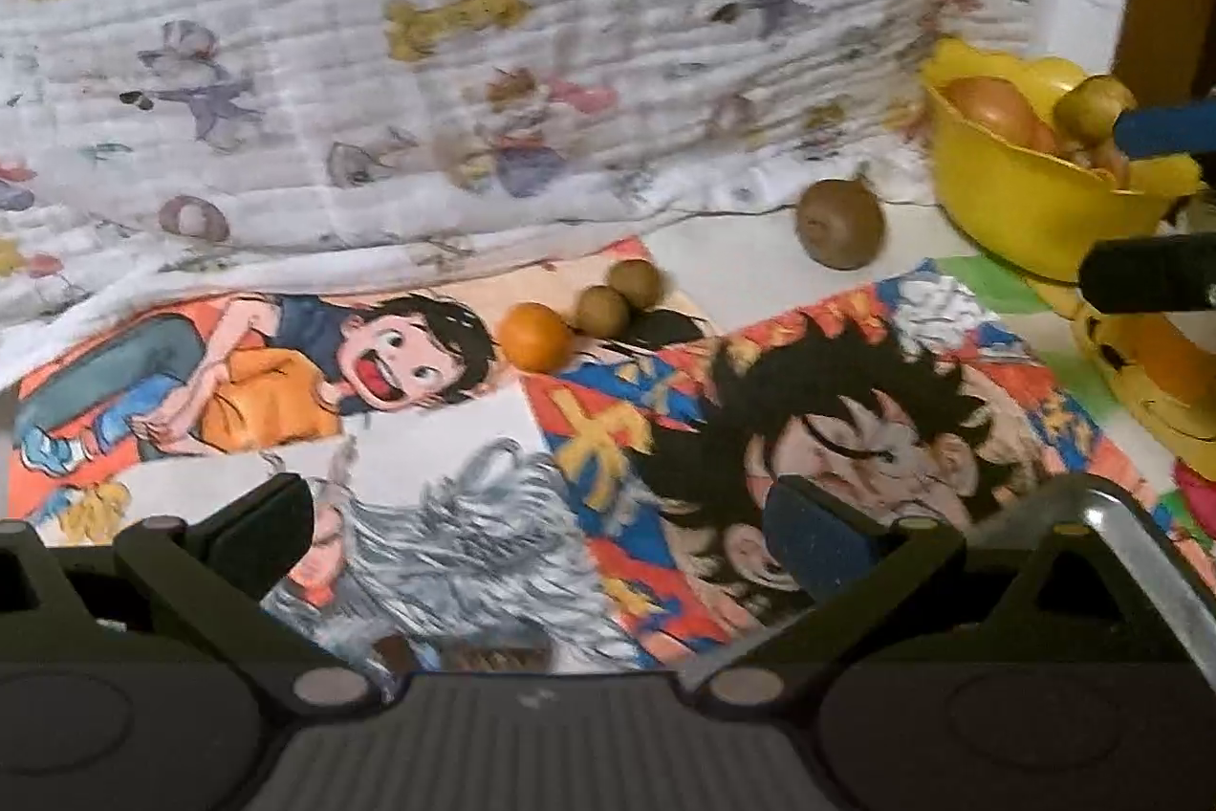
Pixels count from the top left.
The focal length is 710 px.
Q1. Which has the narrower real-world width, the small round orange citrus fruit at pixel x=533, y=337 or the larger fuzzy brown kiwi at pixel x=839, y=225?
A1. The small round orange citrus fruit.

Q2. Seen in the photo, is the small round orange citrus fruit at pixel x=533, y=337 positioned left or right of the larger fuzzy brown kiwi at pixel x=839, y=225?
A2. Left.

